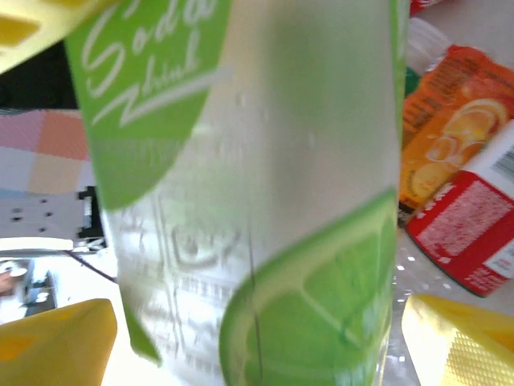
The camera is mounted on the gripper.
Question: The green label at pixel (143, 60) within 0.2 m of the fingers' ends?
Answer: yes

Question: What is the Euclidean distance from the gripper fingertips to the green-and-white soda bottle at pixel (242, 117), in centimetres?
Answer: roughly 7.1 cm

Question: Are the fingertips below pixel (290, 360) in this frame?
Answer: no

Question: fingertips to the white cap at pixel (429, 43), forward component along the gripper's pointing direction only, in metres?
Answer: roughly 0.180 m

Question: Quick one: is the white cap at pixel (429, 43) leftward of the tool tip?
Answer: no

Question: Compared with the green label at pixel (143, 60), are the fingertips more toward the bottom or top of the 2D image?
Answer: bottom

